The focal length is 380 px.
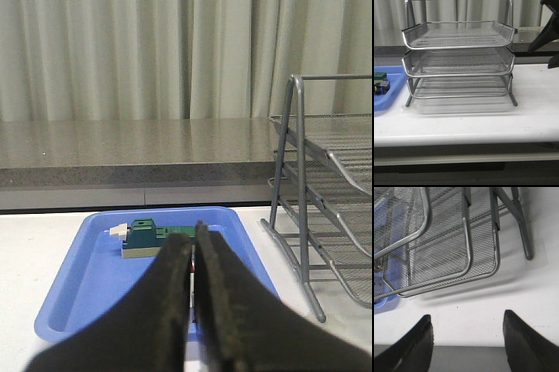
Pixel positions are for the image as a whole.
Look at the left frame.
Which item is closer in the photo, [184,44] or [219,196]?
[219,196]

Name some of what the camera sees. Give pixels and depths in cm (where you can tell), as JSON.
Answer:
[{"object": "green block", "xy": [147, 238], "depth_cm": 57.7}, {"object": "rack", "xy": [363, 194]}, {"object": "blue tray", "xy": [68, 310], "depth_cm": 45.6}]

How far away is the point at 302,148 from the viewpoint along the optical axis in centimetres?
46.8

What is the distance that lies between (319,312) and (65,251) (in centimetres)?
39.0

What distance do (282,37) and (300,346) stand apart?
4.152ft

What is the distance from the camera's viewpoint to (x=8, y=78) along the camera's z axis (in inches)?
49.19

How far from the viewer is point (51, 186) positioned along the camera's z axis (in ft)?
2.483

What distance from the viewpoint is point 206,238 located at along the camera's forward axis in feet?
0.370

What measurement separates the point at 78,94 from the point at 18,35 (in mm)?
261

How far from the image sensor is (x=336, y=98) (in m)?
1.282

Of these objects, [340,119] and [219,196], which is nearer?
[340,119]

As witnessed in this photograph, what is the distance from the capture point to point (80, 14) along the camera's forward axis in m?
1.170

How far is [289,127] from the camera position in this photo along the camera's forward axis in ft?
1.788

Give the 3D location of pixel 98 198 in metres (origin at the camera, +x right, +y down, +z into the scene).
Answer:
(-0.176, 0.026, 0.774)

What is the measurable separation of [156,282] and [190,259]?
0.79 inches

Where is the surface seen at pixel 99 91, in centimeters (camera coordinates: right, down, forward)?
(-28.1, -30.6, 123.0)

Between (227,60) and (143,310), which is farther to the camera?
(227,60)

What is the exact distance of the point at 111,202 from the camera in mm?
779
